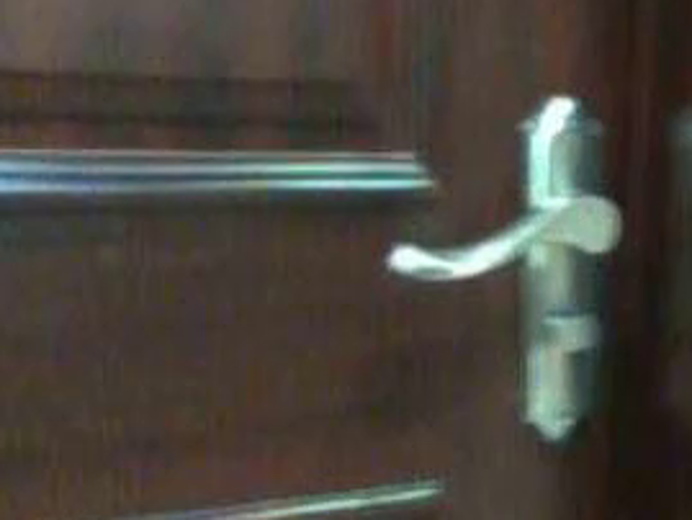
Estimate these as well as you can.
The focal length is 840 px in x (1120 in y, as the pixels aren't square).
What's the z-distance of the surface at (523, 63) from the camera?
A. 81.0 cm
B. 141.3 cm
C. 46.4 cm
C. 46.4 cm
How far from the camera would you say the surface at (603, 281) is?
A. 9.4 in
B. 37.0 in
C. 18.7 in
C. 18.7 in
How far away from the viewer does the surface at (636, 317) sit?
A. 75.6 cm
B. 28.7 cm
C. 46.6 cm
C. 46.6 cm
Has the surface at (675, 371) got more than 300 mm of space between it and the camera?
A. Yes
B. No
A. Yes
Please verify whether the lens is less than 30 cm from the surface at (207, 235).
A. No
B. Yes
A. No
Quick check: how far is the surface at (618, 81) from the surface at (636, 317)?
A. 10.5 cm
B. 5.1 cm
A. 10.5 cm
